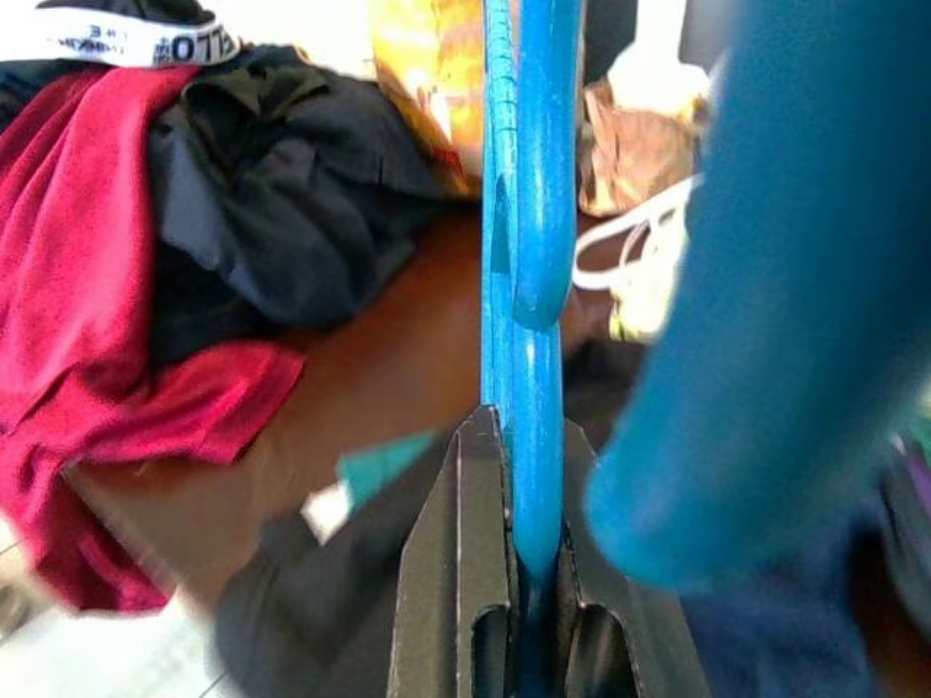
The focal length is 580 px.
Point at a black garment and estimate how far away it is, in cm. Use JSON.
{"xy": [296, 185], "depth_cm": 46.6}
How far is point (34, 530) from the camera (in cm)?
41.9
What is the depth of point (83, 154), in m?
0.403
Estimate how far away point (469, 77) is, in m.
0.518
